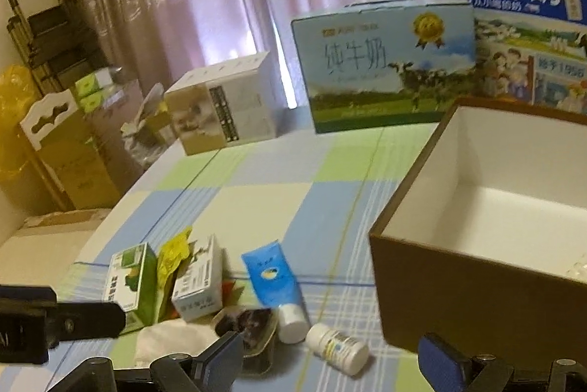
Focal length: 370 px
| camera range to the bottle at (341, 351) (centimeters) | 28 |
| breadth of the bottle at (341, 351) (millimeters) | 26 |
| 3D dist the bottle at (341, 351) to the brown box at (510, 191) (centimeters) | 29 |
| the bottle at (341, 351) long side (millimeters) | 53 |
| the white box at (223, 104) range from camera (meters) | 0.58 |
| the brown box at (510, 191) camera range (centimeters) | 41 |
